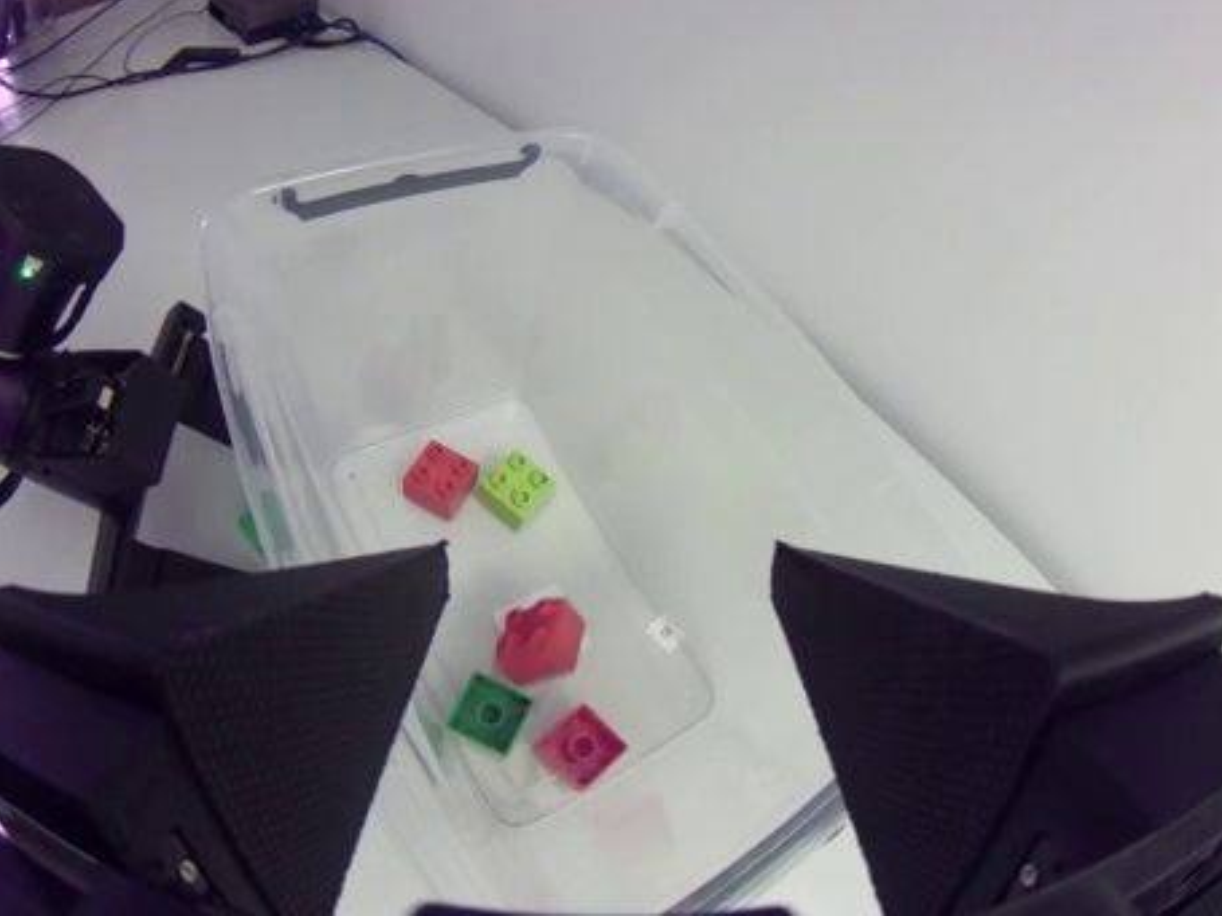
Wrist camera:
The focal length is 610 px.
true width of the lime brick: 1.4 inches
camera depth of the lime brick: 12.9 inches
